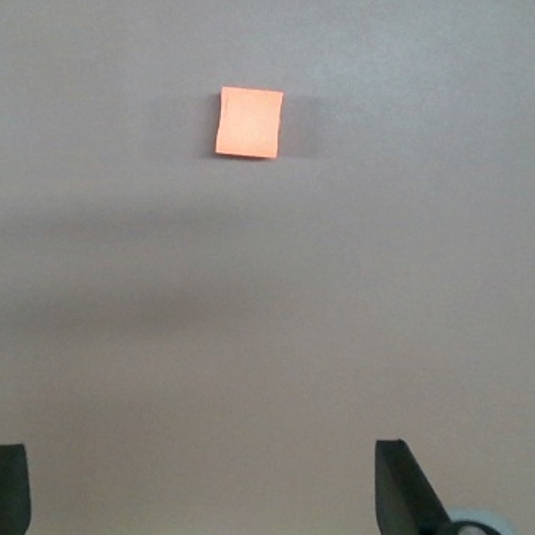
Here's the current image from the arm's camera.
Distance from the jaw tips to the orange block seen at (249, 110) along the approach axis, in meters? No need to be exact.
~0.43 meters
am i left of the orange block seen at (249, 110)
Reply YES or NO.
YES
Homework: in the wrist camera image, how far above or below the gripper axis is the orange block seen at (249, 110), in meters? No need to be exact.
Up: 0.13 meters
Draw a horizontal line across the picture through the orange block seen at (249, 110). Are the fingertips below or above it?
Below
